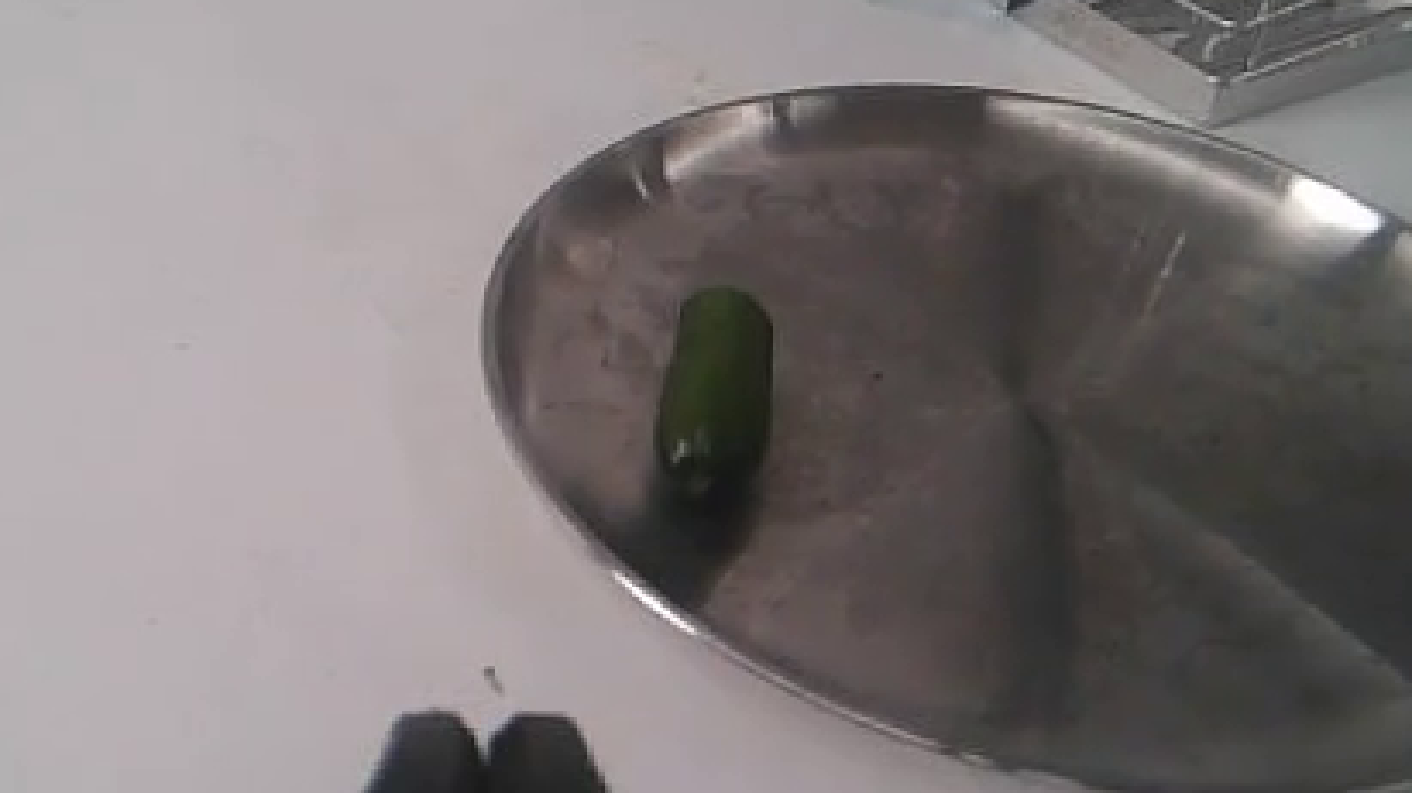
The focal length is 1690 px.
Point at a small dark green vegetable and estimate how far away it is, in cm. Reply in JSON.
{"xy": [716, 386], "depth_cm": 36.5}
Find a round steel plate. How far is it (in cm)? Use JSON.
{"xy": [1156, 499], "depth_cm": 37.0}
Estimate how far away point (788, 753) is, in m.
0.306
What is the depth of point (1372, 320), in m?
0.426
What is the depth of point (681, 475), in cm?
35.8
